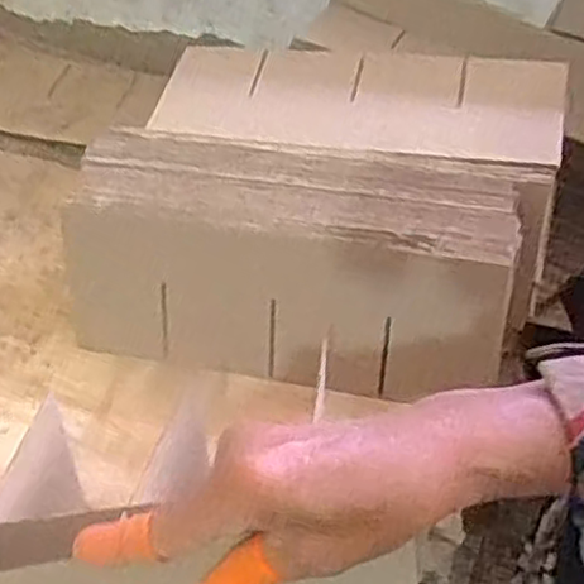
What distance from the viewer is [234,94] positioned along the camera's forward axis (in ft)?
2.54

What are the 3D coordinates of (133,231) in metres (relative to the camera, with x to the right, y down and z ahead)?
(-0.124, -0.047, 0.683)

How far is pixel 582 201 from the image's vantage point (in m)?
0.80

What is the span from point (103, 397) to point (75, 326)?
75mm

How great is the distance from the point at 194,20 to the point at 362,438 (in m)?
0.81

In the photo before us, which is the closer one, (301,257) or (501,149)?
(301,257)

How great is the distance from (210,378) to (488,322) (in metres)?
0.23

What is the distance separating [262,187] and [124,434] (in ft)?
0.73

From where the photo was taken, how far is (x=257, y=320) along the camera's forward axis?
694 millimetres

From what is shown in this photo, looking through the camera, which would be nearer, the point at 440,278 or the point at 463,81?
the point at 440,278

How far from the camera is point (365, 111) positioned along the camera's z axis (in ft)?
2.54

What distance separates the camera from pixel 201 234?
667mm

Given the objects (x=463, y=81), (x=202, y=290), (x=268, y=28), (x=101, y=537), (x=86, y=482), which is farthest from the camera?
(x=268, y=28)

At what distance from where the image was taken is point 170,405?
27.97 inches

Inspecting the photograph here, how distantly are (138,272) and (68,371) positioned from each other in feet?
0.35

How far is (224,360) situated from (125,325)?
0.09 meters

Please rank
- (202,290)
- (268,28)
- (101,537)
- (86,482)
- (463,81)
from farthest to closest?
(268,28), (463,81), (202,290), (86,482), (101,537)

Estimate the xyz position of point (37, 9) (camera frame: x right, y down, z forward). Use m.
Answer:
(-0.309, -0.341, 1.075)

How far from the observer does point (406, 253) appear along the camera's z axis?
2.112ft

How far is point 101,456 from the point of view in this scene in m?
0.66

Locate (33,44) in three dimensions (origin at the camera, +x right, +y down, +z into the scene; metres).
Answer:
(-0.317, -0.302, 1.084)

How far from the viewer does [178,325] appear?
0.72 metres

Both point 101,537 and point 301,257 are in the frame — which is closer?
point 101,537
